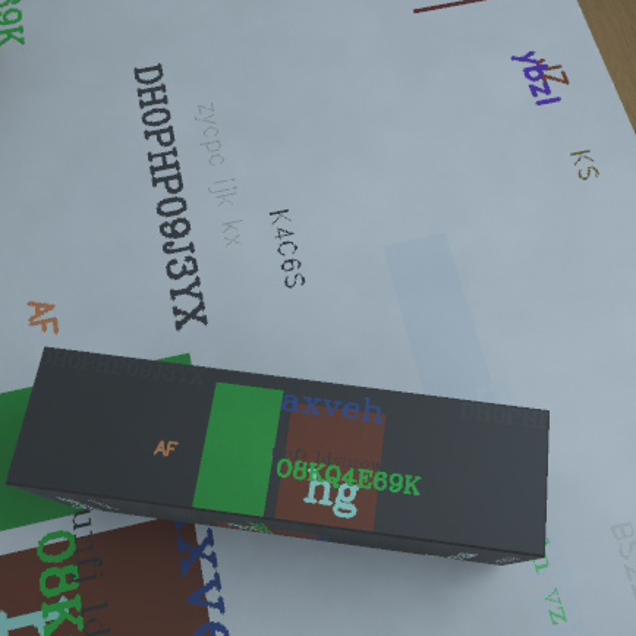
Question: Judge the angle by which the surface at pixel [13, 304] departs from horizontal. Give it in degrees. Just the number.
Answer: 0

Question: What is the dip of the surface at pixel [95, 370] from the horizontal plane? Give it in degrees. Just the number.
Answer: 0

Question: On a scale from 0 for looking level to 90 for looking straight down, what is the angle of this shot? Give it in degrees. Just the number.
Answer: 69

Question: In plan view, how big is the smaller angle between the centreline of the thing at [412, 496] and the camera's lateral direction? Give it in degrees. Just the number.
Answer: 8

